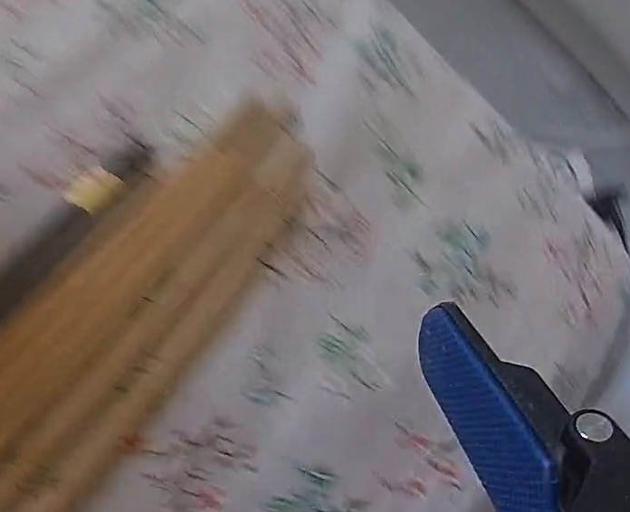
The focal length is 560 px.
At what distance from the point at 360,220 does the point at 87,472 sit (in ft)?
0.520

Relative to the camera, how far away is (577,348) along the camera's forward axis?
266 mm

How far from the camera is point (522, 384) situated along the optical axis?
0.089m

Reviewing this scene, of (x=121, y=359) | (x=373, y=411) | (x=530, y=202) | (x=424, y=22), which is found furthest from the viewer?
(x=424, y=22)

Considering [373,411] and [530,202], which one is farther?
[530,202]

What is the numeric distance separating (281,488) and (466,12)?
65.8 centimetres

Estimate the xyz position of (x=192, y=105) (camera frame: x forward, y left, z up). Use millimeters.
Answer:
(245, 56, 69)

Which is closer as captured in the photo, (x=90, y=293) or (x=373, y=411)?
(x=90, y=293)

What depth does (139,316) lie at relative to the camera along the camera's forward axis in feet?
0.698

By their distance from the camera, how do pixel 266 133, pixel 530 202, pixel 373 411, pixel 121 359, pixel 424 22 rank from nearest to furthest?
pixel 121 359 < pixel 373 411 < pixel 266 133 < pixel 530 202 < pixel 424 22

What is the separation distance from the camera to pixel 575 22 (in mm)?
648

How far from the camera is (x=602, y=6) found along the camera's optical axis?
1.922ft

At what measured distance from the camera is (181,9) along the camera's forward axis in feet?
0.845

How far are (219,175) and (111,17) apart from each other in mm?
102

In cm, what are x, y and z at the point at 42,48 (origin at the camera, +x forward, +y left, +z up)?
(23.2, 13.0, 9.8)

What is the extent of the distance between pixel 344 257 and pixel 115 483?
0.442 ft

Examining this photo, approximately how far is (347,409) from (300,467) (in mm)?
31

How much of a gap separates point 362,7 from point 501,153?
0.361ft

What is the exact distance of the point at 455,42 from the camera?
2.148 ft

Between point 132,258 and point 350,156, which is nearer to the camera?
point 132,258

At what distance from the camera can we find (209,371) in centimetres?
21.8

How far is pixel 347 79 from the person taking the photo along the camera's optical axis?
0.886ft

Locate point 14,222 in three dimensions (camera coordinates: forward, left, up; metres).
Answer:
(0.209, 0.124, 0.011)
